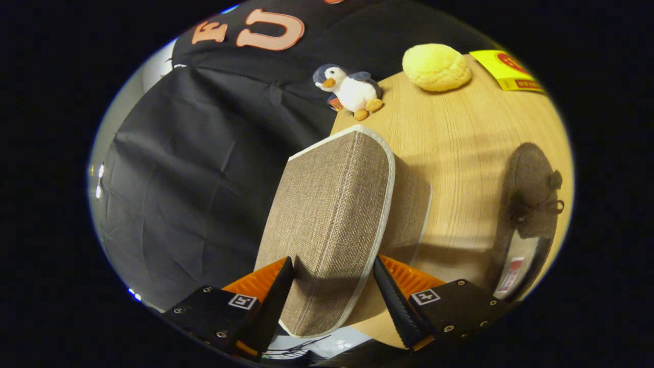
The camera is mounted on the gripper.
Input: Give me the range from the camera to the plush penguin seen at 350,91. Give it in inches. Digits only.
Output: 15.5
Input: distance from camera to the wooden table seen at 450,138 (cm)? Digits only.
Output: 23.4
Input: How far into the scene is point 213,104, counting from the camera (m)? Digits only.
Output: 0.598
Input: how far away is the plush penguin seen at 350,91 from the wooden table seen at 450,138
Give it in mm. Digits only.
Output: 312
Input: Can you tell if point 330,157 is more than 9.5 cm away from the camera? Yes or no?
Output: yes
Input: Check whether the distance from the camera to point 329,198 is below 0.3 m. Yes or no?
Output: yes
